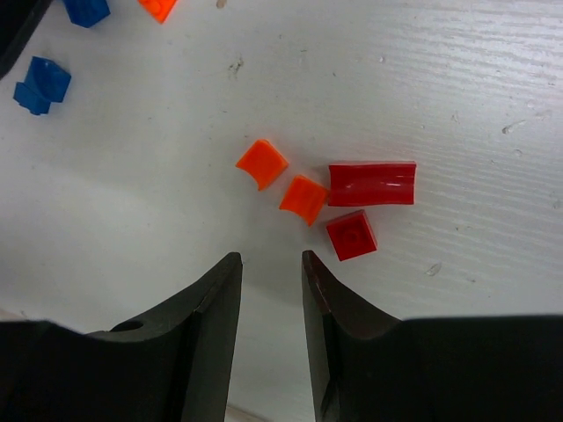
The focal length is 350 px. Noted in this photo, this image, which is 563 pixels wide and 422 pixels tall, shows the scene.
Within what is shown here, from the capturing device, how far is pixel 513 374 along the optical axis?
1.19 inches

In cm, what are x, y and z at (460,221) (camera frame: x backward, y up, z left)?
(-13.8, -0.3, -7.1)

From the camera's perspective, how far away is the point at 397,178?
5.24 inches

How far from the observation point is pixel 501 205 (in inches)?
5.20

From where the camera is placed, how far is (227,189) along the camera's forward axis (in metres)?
0.16

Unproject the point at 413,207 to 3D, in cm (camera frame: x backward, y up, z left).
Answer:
(-14.2, 0.3, -5.3)

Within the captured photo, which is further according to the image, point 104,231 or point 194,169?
point 104,231

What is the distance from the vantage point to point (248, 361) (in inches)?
7.21

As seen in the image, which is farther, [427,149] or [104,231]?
[104,231]

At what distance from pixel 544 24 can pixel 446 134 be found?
0.04 m

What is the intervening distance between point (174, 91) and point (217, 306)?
0.11 m

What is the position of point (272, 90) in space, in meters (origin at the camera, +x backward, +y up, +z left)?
(-0.148, 0.052, 0.005)

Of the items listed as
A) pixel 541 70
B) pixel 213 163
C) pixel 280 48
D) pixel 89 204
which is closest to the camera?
pixel 541 70

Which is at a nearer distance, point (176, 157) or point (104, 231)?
point (176, 157)

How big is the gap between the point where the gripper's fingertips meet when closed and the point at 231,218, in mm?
31

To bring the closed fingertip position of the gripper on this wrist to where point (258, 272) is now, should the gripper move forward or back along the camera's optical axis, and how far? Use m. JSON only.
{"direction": "forward", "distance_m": 0.020}

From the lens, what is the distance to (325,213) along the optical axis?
0.498 feet

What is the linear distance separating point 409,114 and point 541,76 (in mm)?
44

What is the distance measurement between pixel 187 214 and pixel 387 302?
104mm

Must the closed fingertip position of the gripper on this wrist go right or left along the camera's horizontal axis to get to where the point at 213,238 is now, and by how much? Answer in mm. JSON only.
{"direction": "left", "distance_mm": 29}

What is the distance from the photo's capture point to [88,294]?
207mm

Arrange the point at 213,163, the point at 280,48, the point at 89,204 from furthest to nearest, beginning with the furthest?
the point at 89,204 → the point at 213,163 → the point at 280,48

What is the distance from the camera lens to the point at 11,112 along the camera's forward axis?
7.58 inches

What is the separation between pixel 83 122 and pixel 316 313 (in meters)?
0.16

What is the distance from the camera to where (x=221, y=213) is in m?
0.17

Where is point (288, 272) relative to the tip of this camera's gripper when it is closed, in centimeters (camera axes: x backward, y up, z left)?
(-1.5, -0.8, -0.8)

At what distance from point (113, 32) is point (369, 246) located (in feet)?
0.51
